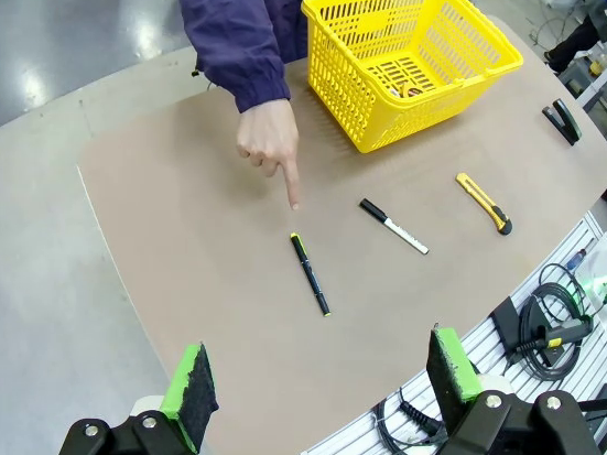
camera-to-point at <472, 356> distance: 0.74 m.
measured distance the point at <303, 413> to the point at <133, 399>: 0.99 m.
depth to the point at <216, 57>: 0.49 m.
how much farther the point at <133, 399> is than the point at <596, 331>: 0.42 m.
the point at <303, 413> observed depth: 0.51 m.
